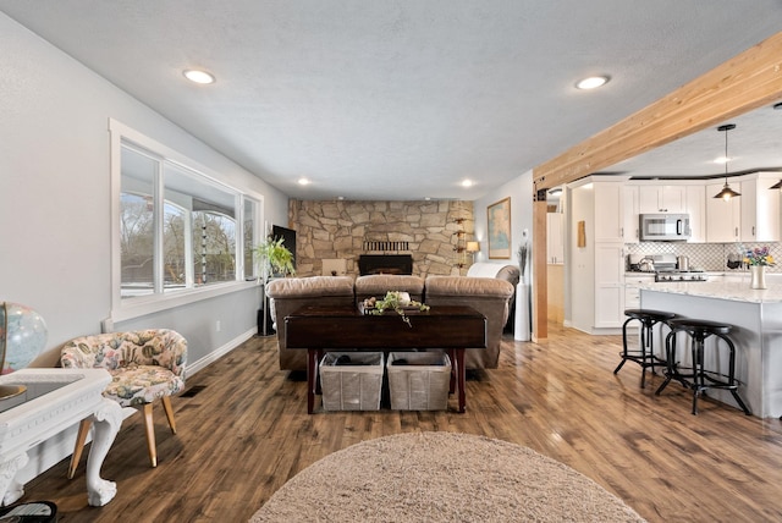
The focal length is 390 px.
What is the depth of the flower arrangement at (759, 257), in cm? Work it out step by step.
Opposite edges: (744, 258), (773, 258)
True size ≈ 23.3 cm
Apparent size = 773 - 744 = 29 px
Depth = focal length * true size / apparent size = 390 * 23.3 / 29 = 313.3 cm
